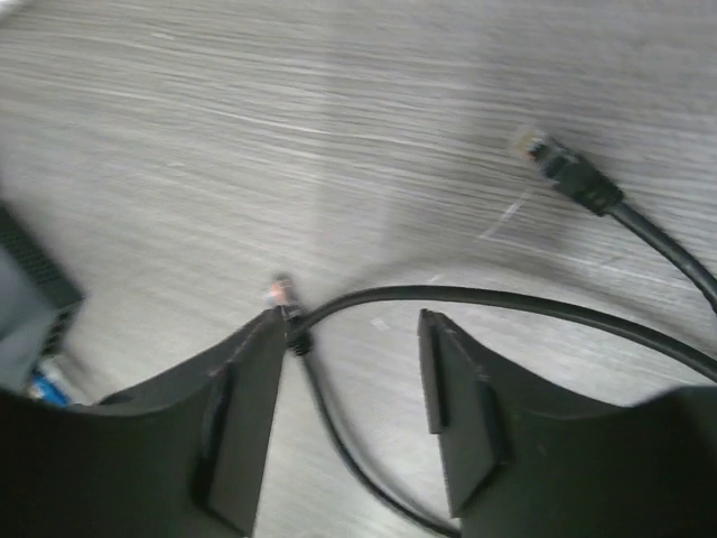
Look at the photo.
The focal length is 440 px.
- Give me the range from the camera to the spot at pixel x=222, y=304.
[A] 69.7 centimeters [B] 42.6 centimeters [C] 26.0 centimeters
- C
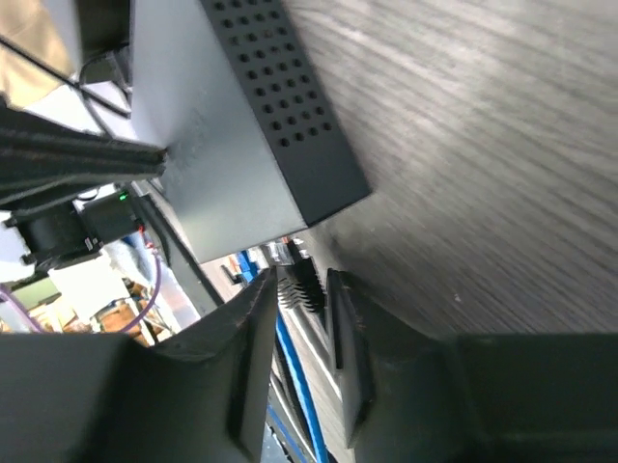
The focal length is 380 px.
- Give me the range from the camera to the spot at pixel x=25, y=43.
[A] 38.6 centimeters [B] 84.2 centimeters [C] 17.7 centimeters
- A
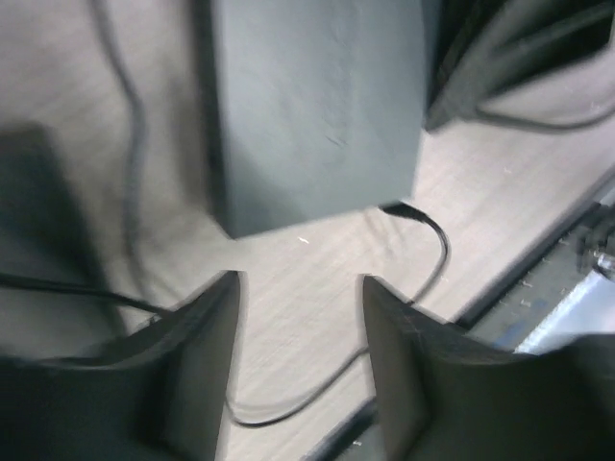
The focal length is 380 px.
- Give me the range from the camera to the spot at pixel x=325, y=438.
[A] 13.6 centimeters [B] 29.8 centimeters [C] 20.2 centimeters [D] 9.2 centimeters
- B
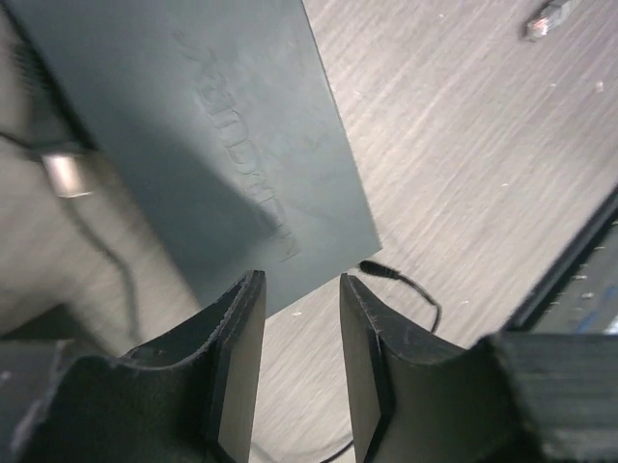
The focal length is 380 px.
- Give me the range from the camera to the spot at pixel x=216, y=406.
[A] 3.5 centimeters [B] 7.0 centimeters
- B
